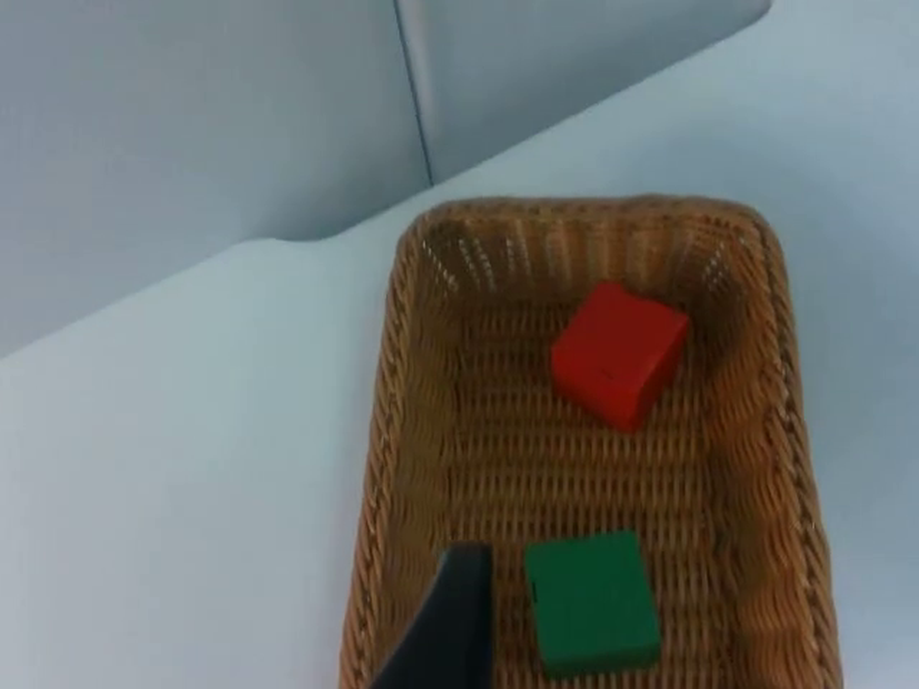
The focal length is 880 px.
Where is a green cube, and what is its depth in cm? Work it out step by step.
Position in the image: (592, 600)
Opposite edges: (533, 614), (652, 595)
Span in the image = √((652 − 533)² + (614 − 595)²) = 121 px
Real span ≈ 4.9 cm
Distance from the camera = focal length × real span / span in the image = 880 × 4.9 / 121 = 35.6 cm
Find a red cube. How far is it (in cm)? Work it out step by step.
Position in the image: (618, 356)
Opposite edges: (583, 407), (653, 298)
Span in the image = √((653 − 583)² + (407 − 298)²) = 130 px
Real span ≈ 6.6 cm
Distance from the camera = focal length × real span / span in the image = 880 × 6.6 / 130 = 44.7 cm
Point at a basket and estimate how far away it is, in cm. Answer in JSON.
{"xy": [385, 431], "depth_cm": 41.0}
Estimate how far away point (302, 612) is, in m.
0.437
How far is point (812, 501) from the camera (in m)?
0.374
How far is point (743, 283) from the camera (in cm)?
44.9
